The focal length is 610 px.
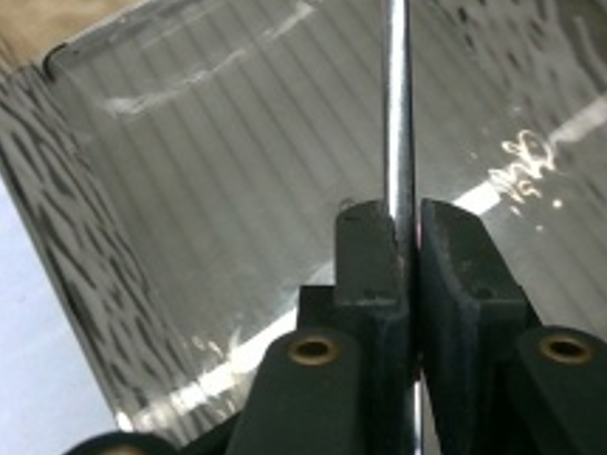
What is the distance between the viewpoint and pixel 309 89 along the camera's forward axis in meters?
0.238

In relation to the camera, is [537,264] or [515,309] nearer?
[515,309]

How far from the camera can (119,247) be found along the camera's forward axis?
0.218 m

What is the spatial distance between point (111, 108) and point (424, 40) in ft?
0.418

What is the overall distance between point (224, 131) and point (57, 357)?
0.101 metres

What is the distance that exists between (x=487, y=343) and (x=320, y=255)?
148mm

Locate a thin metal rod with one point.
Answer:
[399,69]

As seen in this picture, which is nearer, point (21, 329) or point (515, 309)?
point (515, 309)

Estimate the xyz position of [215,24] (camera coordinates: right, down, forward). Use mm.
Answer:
(-36, -84, 254)

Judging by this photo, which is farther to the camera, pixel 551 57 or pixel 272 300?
pixel 272 300

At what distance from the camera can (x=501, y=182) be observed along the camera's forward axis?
0.705 ft

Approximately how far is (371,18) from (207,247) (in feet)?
0.367

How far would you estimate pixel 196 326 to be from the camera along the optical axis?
8.60 inches

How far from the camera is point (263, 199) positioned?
0.228 meters

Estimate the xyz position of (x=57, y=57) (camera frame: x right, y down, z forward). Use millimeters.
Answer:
(-101, -70, 258)

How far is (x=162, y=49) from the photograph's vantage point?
0.254 metres

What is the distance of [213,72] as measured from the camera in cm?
24.7

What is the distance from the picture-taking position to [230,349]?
0.702 ft
